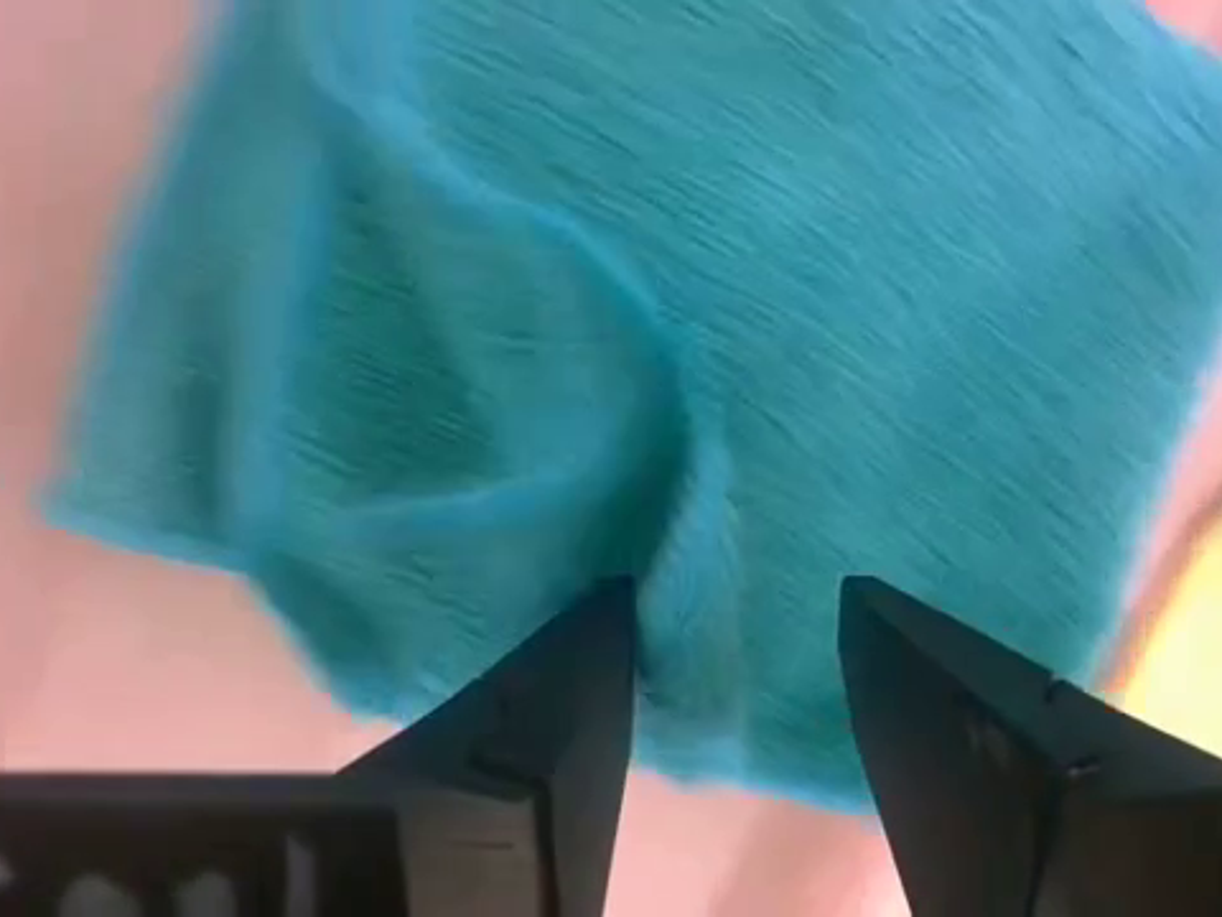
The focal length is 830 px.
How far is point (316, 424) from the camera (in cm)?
12.2
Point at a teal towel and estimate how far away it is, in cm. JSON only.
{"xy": [683, 357], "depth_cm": 13.5}
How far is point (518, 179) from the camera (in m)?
0.120
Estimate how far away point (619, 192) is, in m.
0.125
